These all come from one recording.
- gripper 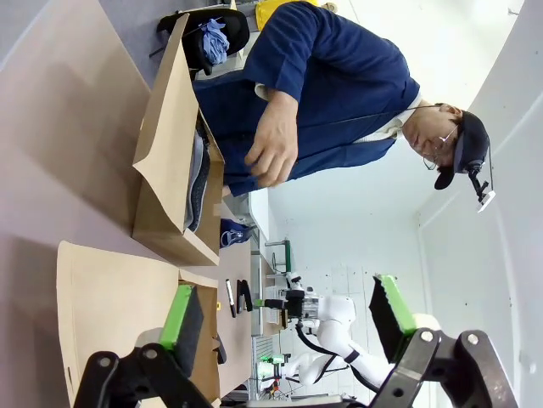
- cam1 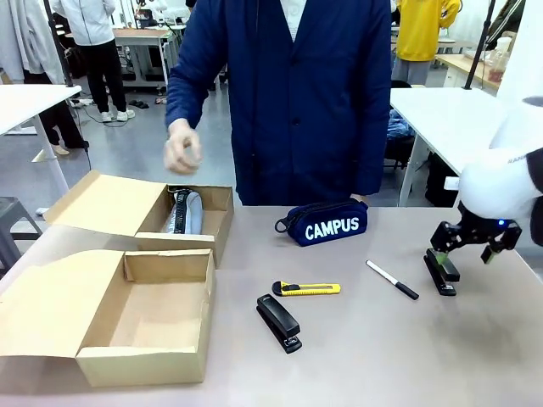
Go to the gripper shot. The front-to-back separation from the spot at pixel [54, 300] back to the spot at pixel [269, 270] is two hundred eighteen centimetres.
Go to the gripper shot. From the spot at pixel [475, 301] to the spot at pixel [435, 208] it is one hundred forty-two centimetres.
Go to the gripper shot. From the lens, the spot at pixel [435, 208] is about three hundred sixty-two centimetres away.
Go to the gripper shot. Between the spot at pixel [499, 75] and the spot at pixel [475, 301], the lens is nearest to the spot at pixel [499, 75].
